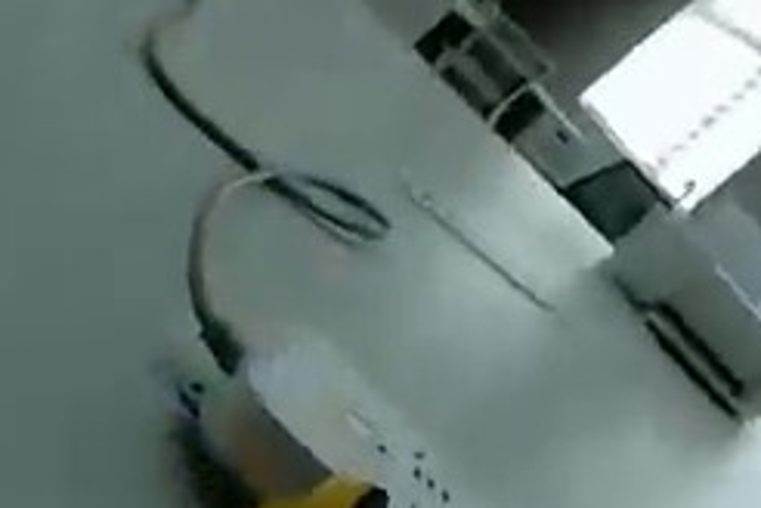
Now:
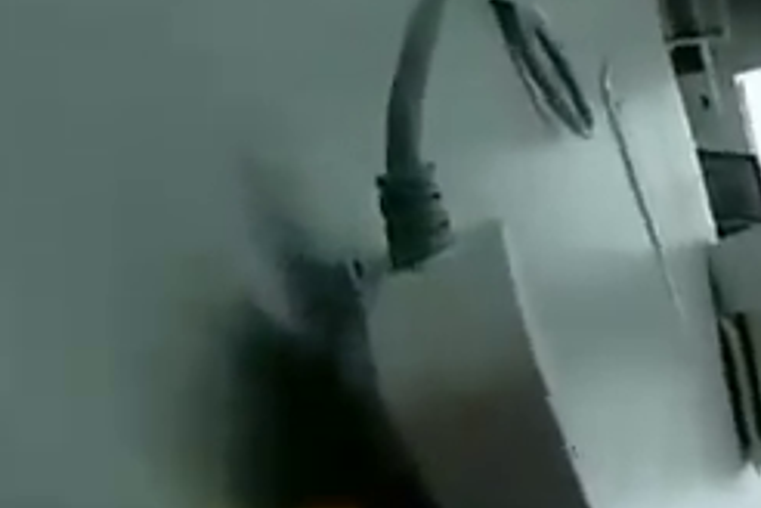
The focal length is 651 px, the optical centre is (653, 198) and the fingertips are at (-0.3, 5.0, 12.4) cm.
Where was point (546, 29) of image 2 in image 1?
[325, 179]
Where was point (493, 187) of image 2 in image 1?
[307, 322]
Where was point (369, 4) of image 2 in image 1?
[153, 233]
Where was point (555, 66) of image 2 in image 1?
[349, 203]
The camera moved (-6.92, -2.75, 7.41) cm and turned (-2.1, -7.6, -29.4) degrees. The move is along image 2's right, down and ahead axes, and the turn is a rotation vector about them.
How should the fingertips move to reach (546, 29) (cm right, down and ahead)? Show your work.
In image 1: (325, 179)
Lens distortion: too large to triangulate
Depth ≈ 32.2 cm
Right of the camera ≈ -5.5 cm
Down from the camera ≈ -8.6 cm
Offset = (right, down, depth) - fingertips = (-5.5, -8.6, 32.2) - (-0.3, 5.0, 12.4) = (-5.2, -13.6, 19.8) cm
Between the fingers? no
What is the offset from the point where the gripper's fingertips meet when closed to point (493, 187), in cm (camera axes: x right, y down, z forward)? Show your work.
In image 1: (307, 322)
Lens distortion: too large to triangulate
Depth ≈ 22.4 cm
Right of the camera = (x - centre x) × depth / focal length = (493 - 653) × 22.4 / 651 = -5.5 cm
Down from the camera = (y - centre y) × depth / focal length = (187 - 198) × 22.4 / 651 = -0.4 cm
Offset = (right, down, depth) - fingertips = (-5.5, -0.4, 22.4) - (-0.3, 5.0, 12.4) = (-5.2, -5.4, 10.0) cm
Between the fingers? no
